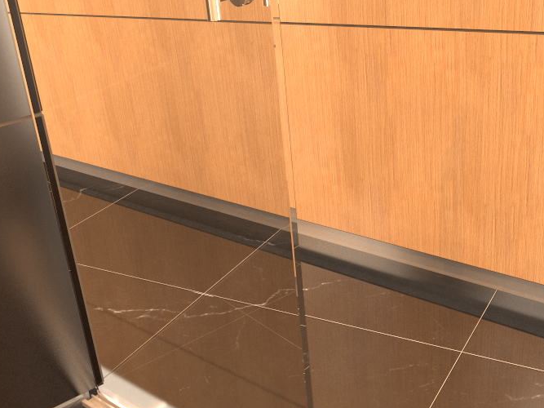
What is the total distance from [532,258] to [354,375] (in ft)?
2.40

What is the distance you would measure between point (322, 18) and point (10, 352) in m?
1.57

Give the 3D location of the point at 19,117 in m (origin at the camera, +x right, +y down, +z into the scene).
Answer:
(-0.66, -0.22, 1.86)

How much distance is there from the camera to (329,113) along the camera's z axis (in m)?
2.80

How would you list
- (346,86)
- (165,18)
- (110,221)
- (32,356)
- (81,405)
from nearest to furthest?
(165,18) < (110,221) < (32,356) < (81,405) < (346,86)

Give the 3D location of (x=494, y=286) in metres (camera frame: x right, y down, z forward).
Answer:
(0.80, 0.30, 2.65)

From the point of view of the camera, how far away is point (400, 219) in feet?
9.04

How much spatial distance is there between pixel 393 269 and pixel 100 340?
125 cm

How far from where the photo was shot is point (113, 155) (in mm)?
1685

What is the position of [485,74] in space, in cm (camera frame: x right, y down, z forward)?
(67, -41, 233)

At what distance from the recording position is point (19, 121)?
1.87 m

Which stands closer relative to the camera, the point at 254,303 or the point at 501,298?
the point at 254,303

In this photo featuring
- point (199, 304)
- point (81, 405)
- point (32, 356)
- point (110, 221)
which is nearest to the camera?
point (199, 304)

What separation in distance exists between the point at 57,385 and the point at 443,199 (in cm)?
145

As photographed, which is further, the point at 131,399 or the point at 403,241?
the point at 403,241

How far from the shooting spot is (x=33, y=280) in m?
2.00

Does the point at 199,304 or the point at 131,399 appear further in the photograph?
the point at 131,399

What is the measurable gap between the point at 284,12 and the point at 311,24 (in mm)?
132

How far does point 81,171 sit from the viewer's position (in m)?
1.81

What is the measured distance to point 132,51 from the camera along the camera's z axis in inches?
59.0

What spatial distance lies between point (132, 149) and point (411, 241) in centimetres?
144

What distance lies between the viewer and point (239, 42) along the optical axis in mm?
1290

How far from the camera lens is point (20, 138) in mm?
1875
